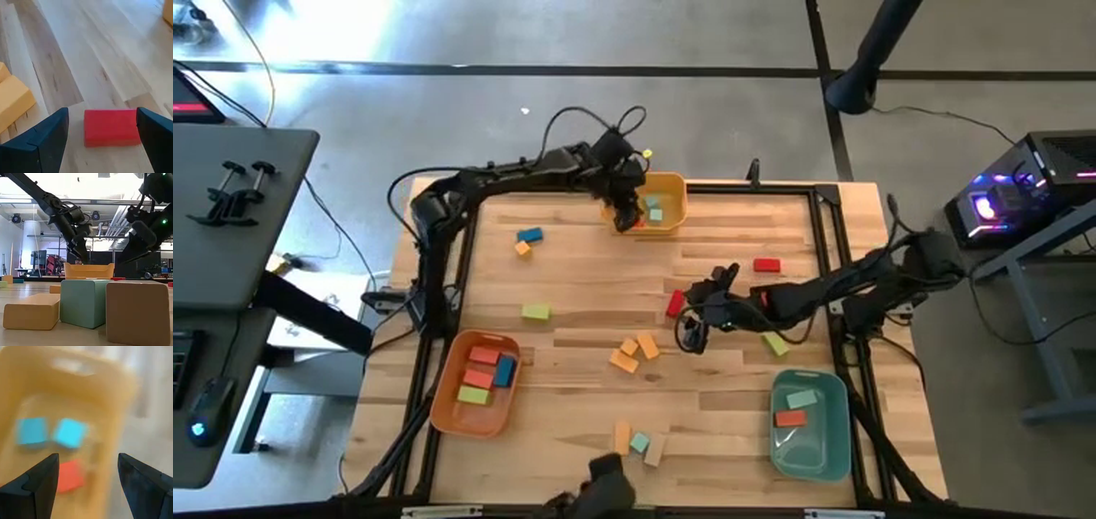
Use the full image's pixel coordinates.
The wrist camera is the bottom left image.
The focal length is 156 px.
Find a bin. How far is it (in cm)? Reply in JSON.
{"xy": [123, 403], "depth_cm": 17.1}
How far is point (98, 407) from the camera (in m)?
0.220
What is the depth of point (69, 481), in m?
0.164
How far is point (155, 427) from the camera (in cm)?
22.3
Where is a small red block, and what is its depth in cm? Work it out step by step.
Pixel: (69, 476)
Endpoints: (66, 462), (71, 490)
Size in pixels = sqrt((71 - 66)^2 + (490 - 462)^2) = 28 px
True size ≈ 3.0 cm
Distance = focal length * true size / size in pixels = 156 * 3.0 / 28 = 16.7 cm
